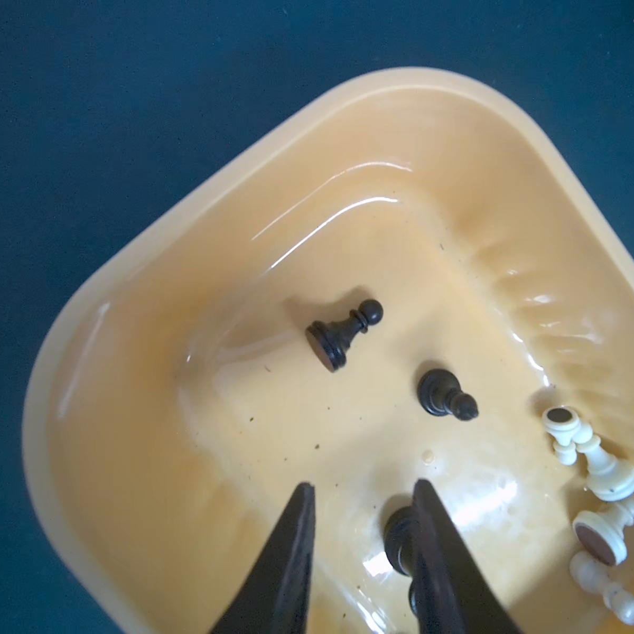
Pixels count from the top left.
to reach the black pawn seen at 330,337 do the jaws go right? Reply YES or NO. NO.
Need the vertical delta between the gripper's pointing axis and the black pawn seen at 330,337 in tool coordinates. 16 mm up.
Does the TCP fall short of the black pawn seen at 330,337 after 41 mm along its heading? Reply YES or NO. YES.
